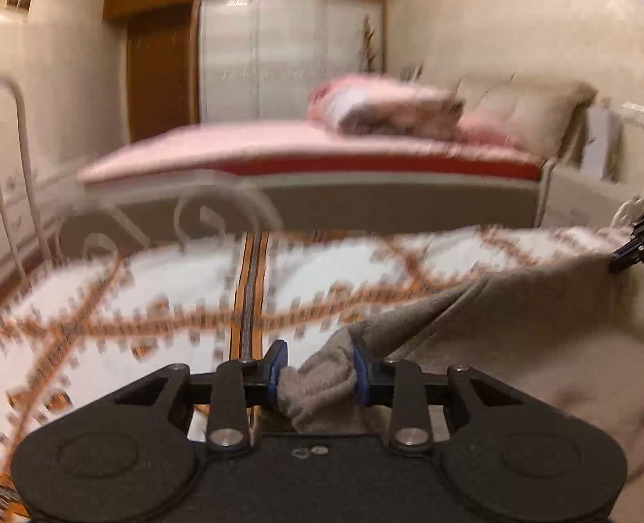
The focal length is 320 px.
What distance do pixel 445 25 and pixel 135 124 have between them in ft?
11.705

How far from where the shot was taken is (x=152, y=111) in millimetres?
3102

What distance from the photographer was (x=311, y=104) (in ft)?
6.338

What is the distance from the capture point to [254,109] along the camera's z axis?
3138 millimetres

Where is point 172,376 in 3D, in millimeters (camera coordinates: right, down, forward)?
(-46, 35, 84)

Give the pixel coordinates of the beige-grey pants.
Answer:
(517, 324)

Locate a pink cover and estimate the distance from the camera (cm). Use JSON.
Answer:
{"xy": [285, 146], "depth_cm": 94.8}

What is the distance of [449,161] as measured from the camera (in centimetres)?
104.1

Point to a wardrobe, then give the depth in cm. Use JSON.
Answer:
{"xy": [285, 49], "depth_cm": 290.6}

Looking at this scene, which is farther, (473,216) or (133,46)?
(133,46)

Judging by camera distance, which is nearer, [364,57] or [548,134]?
[548,134]

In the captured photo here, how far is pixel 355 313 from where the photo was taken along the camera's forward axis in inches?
12.03

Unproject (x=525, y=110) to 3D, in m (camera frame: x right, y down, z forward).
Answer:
(1.017, -0.769, 1.205)

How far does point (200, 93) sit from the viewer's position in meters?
2.961

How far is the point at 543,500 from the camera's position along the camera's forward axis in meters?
0.032

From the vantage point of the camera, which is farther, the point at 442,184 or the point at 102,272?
the point at 442,184

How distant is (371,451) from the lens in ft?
0.184

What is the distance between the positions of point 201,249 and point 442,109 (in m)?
1.108

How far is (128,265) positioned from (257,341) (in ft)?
0.797

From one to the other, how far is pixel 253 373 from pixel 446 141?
1.313 meters
